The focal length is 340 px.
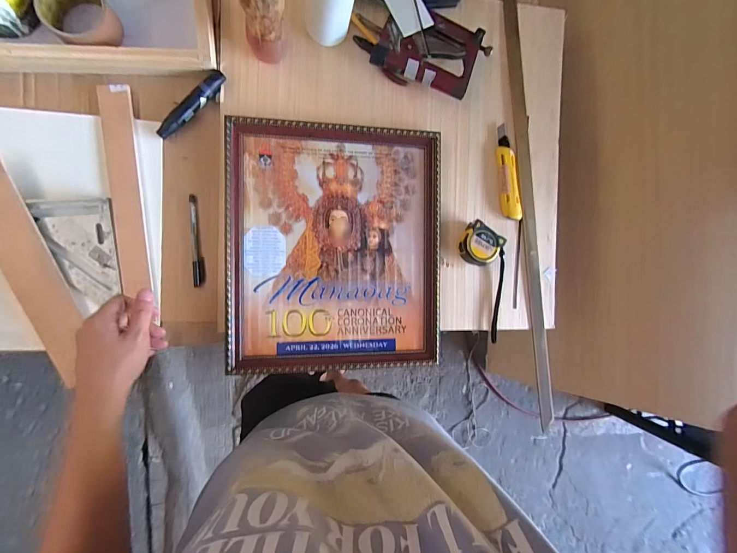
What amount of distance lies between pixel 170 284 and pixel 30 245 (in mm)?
186

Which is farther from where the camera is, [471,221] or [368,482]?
[471,221]

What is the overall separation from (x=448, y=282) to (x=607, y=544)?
1.914m

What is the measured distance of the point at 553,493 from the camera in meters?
1.570

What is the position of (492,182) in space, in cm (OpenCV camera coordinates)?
(22.3, -16.9, 61.4)

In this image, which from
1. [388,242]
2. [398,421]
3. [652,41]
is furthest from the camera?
[652,41]

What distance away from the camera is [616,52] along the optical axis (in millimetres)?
1037

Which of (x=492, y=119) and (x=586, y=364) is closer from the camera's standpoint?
(x=492, y=119)

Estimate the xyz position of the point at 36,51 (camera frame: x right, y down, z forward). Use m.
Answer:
(-0.444, -0.300, 0.457)

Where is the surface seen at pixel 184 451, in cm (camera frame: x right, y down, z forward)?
(-66.6, 63.3, 124.0)

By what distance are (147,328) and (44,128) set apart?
35.4cm

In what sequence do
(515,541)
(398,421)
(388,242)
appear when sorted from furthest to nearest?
(388,242), (398,421), (515,541)

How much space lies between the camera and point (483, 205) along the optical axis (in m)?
0.620

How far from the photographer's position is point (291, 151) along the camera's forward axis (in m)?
0.549

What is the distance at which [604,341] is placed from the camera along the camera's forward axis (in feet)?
3.558

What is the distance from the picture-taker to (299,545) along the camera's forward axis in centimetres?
23.7

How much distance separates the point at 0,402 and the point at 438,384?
5.146 feet

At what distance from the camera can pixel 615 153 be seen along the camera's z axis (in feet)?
3.513

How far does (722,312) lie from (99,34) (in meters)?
1.443

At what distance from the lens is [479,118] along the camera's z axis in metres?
0.614

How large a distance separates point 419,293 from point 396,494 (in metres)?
0.321

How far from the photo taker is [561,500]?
5.185 feet

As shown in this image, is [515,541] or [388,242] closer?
[515,541]
